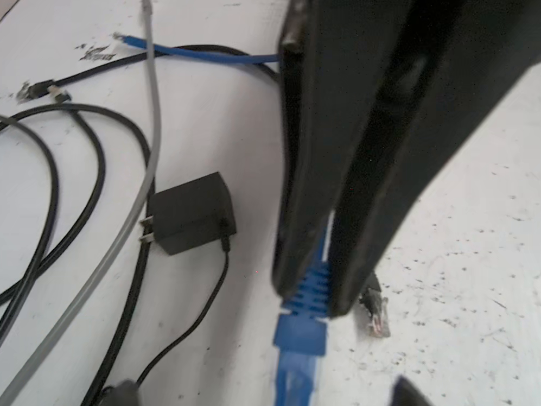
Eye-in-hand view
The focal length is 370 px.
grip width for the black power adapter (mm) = 55
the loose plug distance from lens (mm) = 188
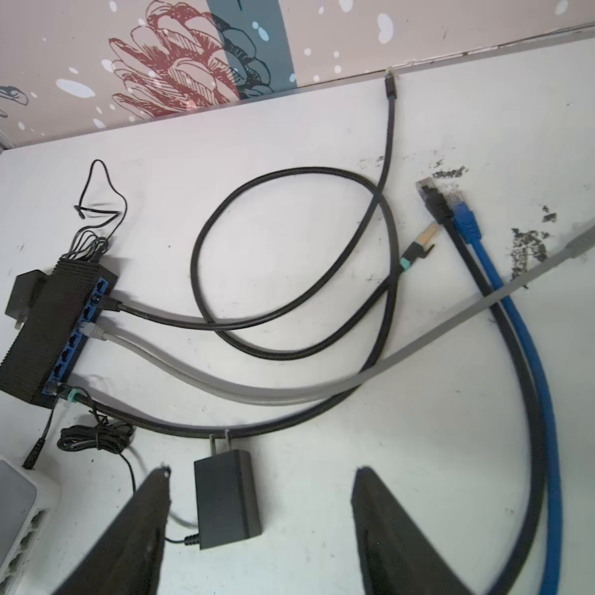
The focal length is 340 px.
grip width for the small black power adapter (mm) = 39
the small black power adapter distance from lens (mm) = 212
